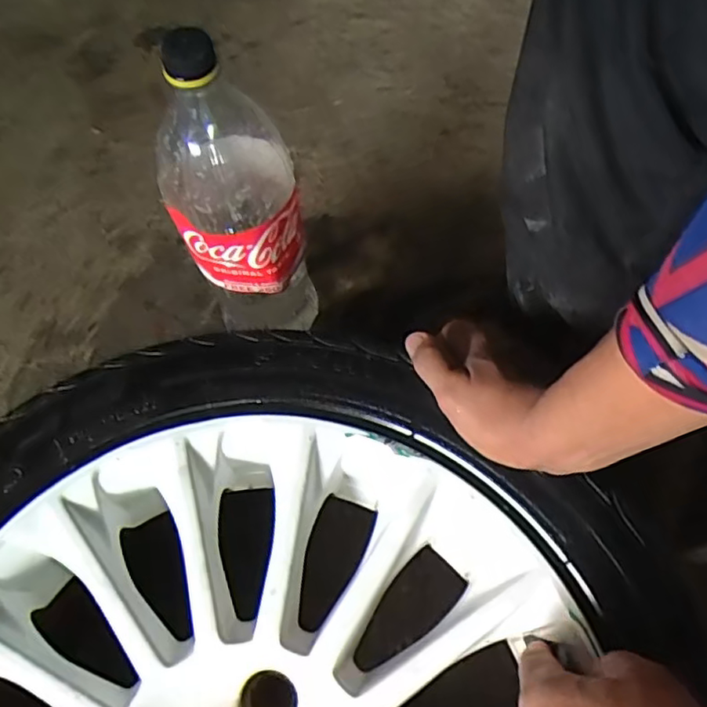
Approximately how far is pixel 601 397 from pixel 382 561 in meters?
0.171

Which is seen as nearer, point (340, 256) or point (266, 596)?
point (266, 596)

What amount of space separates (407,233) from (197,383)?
354 mm

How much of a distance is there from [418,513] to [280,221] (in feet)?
0.746

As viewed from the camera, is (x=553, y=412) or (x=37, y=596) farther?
(x=37, y=596)

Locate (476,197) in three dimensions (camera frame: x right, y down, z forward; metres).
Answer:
(0.142, -0.180, 0.710)

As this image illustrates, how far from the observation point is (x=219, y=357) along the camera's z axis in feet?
1.405

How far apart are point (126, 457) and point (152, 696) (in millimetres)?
147

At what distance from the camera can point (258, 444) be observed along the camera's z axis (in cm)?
42.3

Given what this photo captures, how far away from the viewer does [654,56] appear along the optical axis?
24.3cm

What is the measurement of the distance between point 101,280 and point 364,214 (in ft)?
1.032

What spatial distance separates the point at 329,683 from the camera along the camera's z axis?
0.355 metres

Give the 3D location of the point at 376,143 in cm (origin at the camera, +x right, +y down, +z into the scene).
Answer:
(2.9, -26.0, 76.1)

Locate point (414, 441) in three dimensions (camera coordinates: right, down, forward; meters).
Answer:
(0.040, 0.058, 0.407)

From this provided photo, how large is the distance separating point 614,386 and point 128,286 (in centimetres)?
54.4

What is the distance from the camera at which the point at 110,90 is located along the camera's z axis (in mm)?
832

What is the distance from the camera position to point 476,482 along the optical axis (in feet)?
1.295

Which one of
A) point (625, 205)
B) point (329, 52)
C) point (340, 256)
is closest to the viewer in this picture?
point (625, 205)

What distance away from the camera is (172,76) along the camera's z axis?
0.352m

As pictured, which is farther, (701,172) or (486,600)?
(486,600)

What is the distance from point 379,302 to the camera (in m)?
0.644

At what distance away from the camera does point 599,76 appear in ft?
0.857

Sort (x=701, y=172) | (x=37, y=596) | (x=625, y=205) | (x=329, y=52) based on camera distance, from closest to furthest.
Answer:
(x=701, y=172)
(x=625, y=205)
(x=37, y=596)
(x=329, y=52)
